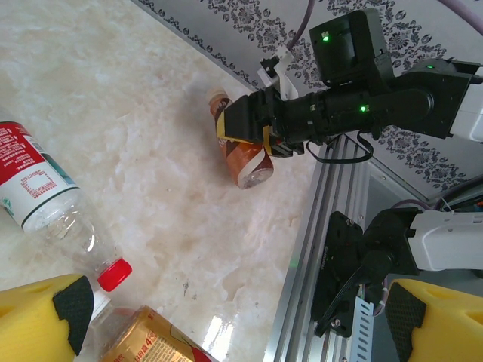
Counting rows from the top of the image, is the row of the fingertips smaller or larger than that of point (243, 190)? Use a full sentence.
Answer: The row number is larger for the fingertips.
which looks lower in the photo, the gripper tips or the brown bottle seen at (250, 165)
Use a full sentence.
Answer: In the photo, the gripper tips appear lower than the brown bottle seen at (250, 165).
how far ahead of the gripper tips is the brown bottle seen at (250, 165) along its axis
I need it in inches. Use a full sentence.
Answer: The approach depth from the fingertips to the brown bottle seen at (250, 165) is about 11.7in.
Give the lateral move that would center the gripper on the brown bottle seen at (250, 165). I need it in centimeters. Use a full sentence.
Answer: The lateral move that lines the hand up with the brown bottle seen at (250, 165) is 1.6cm right.
